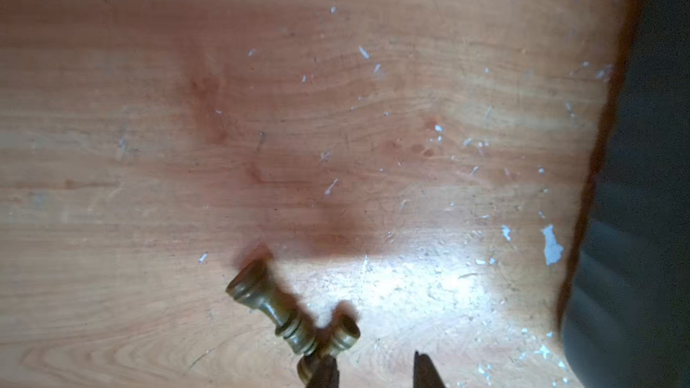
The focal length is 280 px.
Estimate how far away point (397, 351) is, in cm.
14.6
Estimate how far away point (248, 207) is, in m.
0.123
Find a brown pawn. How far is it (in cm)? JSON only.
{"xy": [254, 291], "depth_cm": 11.8}
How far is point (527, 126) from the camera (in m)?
0.121
